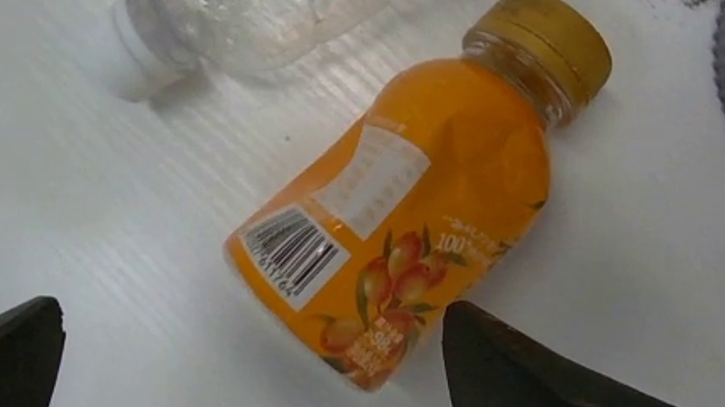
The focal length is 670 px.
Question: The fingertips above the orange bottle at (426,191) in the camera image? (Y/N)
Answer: N

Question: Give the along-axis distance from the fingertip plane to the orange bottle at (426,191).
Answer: about 36mm

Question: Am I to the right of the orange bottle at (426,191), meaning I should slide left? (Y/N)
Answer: N

